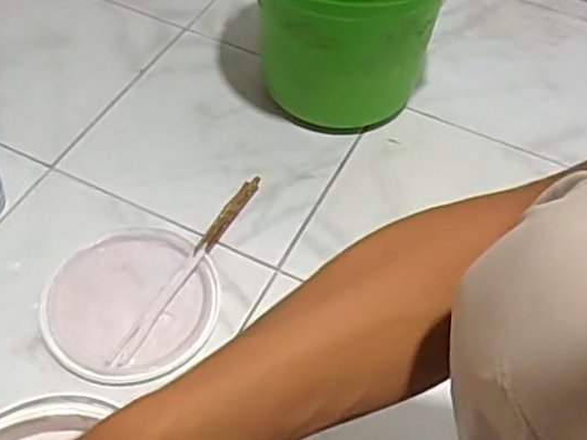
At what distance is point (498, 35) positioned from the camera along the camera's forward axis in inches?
40.41

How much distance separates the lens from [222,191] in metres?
0.81

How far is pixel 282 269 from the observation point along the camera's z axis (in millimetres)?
736

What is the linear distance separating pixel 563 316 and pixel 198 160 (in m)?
0.67

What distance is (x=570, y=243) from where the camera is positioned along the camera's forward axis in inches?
8.55

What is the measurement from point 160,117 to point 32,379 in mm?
371

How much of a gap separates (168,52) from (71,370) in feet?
1.58

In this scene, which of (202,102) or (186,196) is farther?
(202,102)

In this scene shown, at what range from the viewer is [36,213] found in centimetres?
76.8

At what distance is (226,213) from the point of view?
2.483ft

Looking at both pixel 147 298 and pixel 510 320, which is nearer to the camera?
pixel 510 320

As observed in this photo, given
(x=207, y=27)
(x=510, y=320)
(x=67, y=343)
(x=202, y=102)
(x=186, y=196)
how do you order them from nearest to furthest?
(x=510, y=320), (x=67, y=343), (x=186, y=196), (x=202, y=102), (x=207, y=27)

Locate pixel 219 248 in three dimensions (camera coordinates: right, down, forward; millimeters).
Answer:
(-81, 31, 746)

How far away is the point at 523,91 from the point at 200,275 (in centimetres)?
51.4

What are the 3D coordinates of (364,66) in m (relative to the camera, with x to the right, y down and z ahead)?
(0.080, -0.174, 0.781)

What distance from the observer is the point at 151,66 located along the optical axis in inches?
36.72

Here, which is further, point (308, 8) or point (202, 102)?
point (202, 102)

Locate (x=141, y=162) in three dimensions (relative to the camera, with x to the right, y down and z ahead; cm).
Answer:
(-18.4, -6.9, 82.9)

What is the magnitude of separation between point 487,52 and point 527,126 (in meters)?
0.15

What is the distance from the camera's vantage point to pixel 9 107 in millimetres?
881

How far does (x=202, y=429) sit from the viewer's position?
0.896 feet

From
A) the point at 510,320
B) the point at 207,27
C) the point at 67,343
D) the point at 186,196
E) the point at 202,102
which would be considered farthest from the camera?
the point at 207,27

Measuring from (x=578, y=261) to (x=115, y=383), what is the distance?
1.722ft
